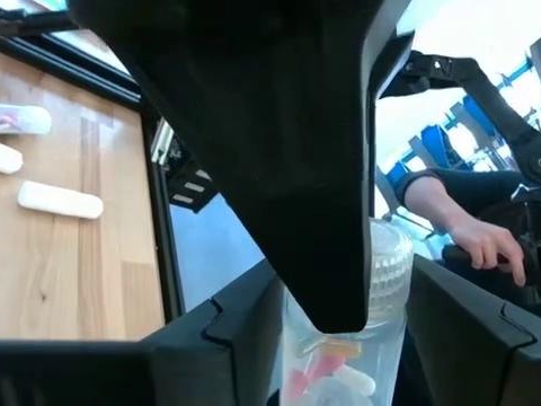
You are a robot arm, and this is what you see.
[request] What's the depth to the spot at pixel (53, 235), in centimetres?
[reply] 40.9
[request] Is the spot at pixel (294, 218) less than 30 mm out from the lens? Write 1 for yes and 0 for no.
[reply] 0
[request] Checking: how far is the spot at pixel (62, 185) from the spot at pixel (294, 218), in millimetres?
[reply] 467
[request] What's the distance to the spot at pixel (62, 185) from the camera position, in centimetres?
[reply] 45.5
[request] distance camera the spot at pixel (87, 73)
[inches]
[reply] 23.3
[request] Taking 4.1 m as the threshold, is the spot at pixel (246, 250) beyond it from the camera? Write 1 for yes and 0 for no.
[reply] 0
